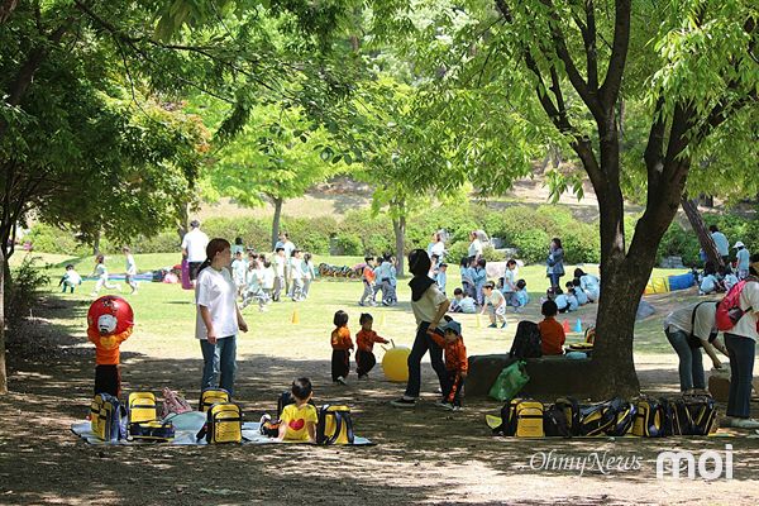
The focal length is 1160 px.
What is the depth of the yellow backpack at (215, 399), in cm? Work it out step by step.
Endpoints: (198, 409), (230, 395)
True size ≈ 32.8 cm
Size in the image = √((230 - 198)² + (409 - 395)²) = 35 px
Depth = focal length · true size / size in the image = 1160 · 32.8 / 35 = 1087.1 cm
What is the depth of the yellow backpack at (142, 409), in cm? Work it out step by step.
Endpoints: (142, 391), (142, 422)
True size ≈ 28.1 cm
Size in the image = 422 - 391 = 31 px
Depth = focal length · true size / size in the image = 1160 · 28.1 / 31 = 1051.5 cm
